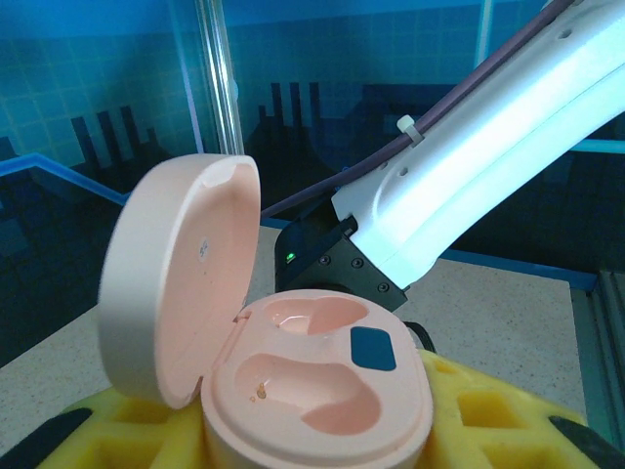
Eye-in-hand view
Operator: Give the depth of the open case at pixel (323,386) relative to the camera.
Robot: Around 7 cm
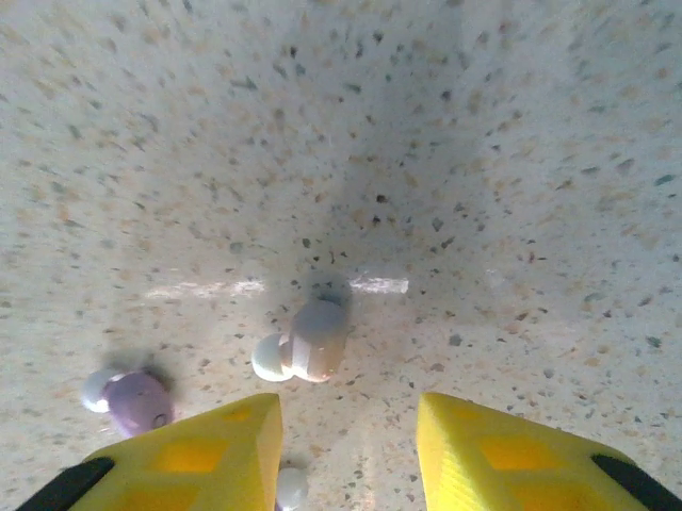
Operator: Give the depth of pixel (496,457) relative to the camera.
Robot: Around 7 cm
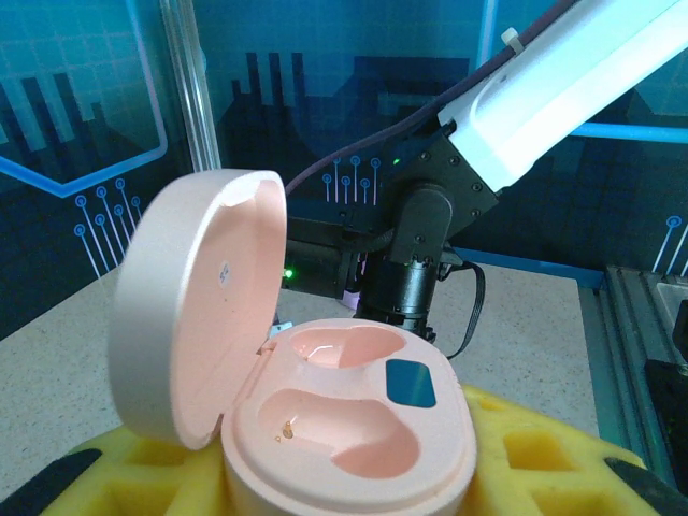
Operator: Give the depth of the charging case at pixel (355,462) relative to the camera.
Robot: Around 6 cm
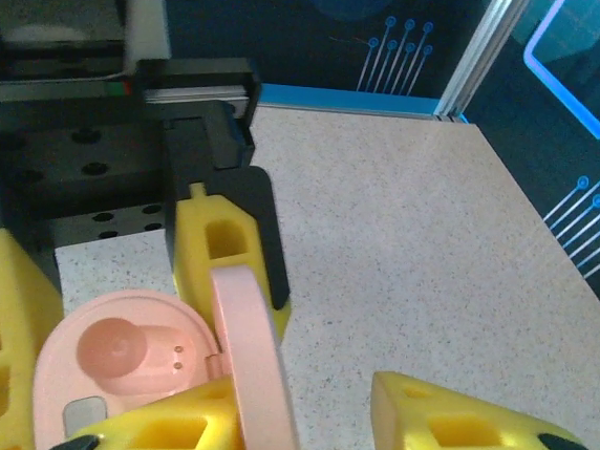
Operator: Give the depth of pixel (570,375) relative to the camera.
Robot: Around 47 cm
